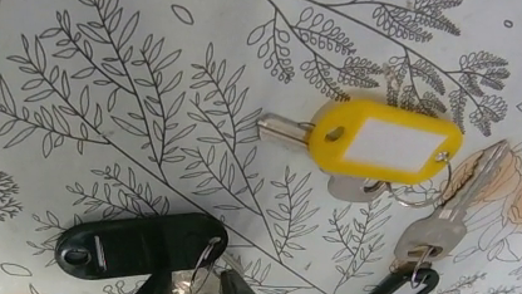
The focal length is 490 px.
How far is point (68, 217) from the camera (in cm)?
13.0
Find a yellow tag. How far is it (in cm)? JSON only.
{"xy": [368, 140], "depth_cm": 13.0}
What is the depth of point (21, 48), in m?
0.10
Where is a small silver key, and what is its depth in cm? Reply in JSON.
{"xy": [438, 231], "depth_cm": 17.4}
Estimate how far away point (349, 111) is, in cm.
12.3
